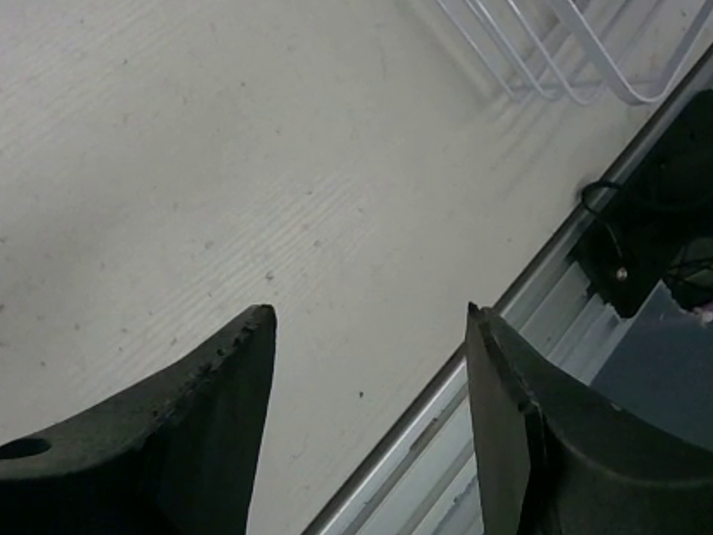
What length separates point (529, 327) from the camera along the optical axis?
17.23 inches

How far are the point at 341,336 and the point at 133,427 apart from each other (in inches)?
11.70

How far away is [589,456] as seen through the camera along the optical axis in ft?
0.220

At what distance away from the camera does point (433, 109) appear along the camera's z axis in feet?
1.332

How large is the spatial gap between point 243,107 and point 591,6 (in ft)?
0.908

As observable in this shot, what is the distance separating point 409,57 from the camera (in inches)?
15.66

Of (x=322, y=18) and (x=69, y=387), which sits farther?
(x=322, y=18)

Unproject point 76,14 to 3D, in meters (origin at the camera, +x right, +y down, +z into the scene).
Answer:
(-0.130, -0.118, 0.315)

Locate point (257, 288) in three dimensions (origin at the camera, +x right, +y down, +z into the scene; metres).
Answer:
(-0.051, 0.011, 0.356)

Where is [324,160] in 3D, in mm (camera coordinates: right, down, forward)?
(-17, -59, 374)

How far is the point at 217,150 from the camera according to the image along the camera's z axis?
346mm

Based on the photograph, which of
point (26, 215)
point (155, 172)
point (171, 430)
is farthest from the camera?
point (155, 172)

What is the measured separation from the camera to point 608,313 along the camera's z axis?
1.550 ft

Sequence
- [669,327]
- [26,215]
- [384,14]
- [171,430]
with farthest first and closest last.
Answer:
[669,327], [384,14], [26,215], [171,430]

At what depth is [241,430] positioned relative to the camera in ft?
0.395

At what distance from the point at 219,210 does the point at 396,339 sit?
0.416 feet

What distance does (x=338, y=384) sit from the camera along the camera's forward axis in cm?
37.8

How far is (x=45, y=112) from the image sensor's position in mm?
310

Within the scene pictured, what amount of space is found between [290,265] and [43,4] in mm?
170

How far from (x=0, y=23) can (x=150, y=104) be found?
0.231 feet

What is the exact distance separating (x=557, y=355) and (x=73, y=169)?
315 millimetres

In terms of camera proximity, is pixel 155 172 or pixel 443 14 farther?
pixel 443 14

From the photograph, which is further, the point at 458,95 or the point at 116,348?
the point at 458,95
